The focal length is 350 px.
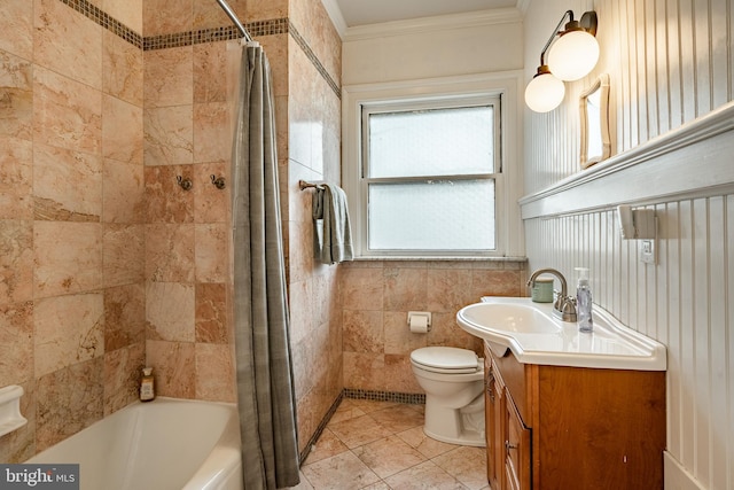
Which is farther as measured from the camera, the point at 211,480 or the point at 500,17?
the point at 500,17

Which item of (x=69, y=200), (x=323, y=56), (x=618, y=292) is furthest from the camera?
(x=323, y=56)

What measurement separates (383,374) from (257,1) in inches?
93.6

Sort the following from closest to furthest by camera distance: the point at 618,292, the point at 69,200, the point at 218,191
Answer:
the point at 618,292 → the point at 69,200 → the point at 218,191

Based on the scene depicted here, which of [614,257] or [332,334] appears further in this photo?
[332,334]

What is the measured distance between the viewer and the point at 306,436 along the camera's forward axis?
6.30 ft

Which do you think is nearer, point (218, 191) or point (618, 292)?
point (618, 292)

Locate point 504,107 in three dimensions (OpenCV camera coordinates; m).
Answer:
(0.97, -0.97, 2.49)

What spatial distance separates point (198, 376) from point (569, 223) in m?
1.92

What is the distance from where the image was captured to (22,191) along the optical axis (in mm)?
1273

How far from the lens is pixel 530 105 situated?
162 centimetres

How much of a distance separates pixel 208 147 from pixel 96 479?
5.03ft

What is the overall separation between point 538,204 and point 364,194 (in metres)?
1.22

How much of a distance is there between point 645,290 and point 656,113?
1.59 feet

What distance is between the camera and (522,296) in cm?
238

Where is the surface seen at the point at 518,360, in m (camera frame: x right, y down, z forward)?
(0.42, 0.32, 0.97)

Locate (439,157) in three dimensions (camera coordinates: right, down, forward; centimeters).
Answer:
(54, -65, 263)

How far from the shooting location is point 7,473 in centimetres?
119

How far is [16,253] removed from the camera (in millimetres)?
1255

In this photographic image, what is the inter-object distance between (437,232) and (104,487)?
7.49 ft

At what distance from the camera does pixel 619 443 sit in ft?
2.94

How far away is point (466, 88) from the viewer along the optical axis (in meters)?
2.49

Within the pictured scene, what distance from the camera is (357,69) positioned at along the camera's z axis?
2635 mm
